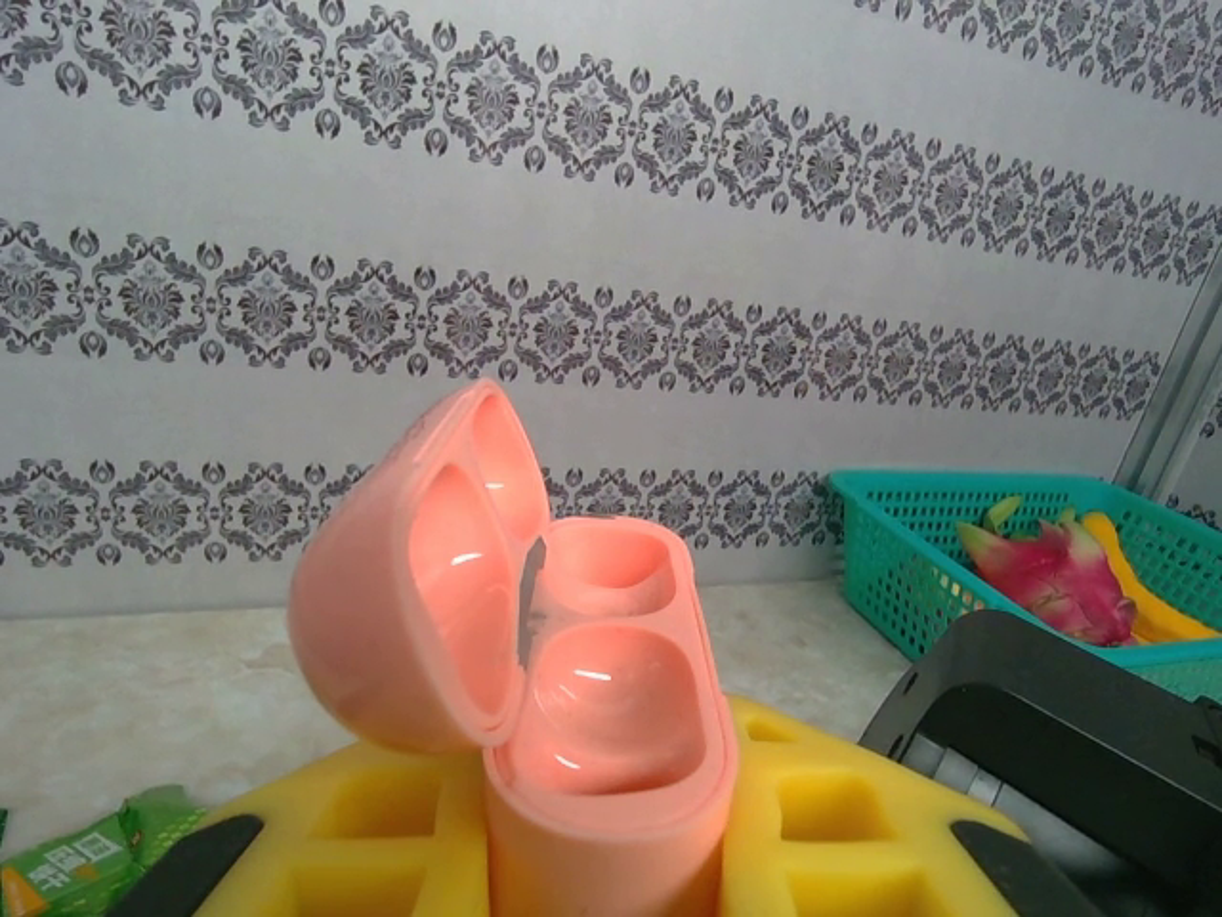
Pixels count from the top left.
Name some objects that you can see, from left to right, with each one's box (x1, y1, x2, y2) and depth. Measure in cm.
- green snack packet: [0, 787, 204, 917]; 29.8 cm
- teal plastic basket: [831, 470, 1222, 701]; 55.6 cm
- black plastic device: [861, 609, 1222, 917]; 13.4 cm
- pink dragon fruit: [959, 520, 1136, 646]; 54.4 cm
- yellow banana: [1083, 512, 1222, 644]; 58.2 cm

